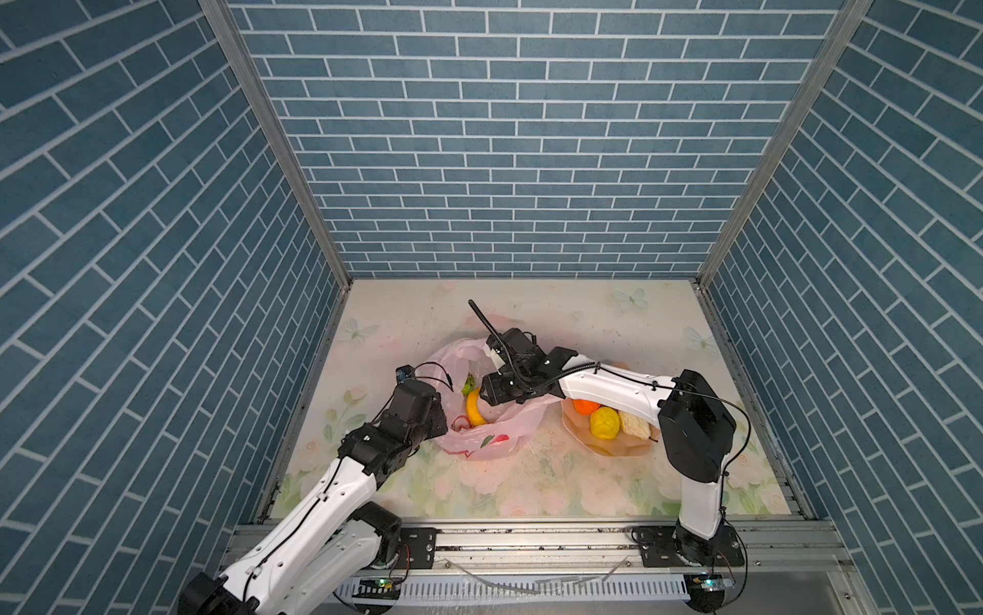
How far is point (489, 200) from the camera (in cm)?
104.8
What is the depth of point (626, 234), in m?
1.142
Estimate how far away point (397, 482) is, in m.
0.839
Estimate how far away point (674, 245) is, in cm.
117.9
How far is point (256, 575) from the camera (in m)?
0.414
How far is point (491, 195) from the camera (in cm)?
103.3
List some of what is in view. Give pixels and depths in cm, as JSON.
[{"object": "aluminium base rail", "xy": [475, 565], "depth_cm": 74.2}]
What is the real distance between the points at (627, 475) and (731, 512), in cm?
22.2
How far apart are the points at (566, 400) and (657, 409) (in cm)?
16.8
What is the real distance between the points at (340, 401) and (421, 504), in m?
0.341
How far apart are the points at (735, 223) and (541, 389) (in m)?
0.831
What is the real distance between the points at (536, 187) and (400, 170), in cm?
36.0
